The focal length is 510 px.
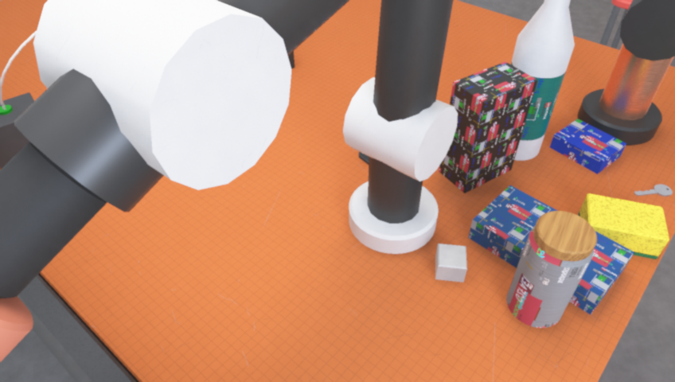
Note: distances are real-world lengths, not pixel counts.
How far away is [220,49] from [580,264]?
431 millimetres

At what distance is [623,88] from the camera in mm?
804

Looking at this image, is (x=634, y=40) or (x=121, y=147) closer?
(x=121, y=147)

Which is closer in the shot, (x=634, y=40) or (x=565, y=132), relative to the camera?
(x=634, y=40)

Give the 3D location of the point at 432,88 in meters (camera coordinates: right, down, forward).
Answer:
(0.101, -0.109, 0.547)

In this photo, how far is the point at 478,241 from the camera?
0.688 m

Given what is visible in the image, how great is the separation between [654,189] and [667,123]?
0.628 ft

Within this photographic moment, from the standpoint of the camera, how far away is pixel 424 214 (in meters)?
0.686

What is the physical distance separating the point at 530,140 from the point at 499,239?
0.695ft

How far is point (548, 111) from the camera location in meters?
0.757

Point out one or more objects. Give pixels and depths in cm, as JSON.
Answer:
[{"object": "box", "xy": [587, 146], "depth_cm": 79.6}, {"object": "block", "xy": [450, 263], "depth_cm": 63.3}, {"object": "key", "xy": [657, 190], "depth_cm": 75.8}]

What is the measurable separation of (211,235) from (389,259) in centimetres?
24.8

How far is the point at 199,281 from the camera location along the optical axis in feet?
2.147

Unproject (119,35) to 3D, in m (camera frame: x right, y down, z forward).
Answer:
(-0.101, -0.072, 0.236)

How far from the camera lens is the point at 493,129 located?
0.701m

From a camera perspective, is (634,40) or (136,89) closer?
(136,89)

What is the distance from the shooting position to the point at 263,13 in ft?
0.926

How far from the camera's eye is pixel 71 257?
68.6 cm
